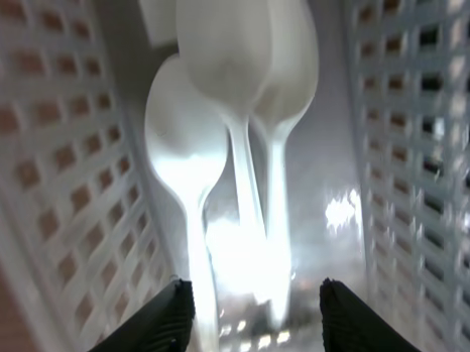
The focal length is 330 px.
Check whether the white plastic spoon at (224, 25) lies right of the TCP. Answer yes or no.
No.
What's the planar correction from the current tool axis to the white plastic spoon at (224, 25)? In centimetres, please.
1.1 cm left, 7.1 cm up.
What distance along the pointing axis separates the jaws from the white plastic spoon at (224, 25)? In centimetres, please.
Roughly 7.6 cm.
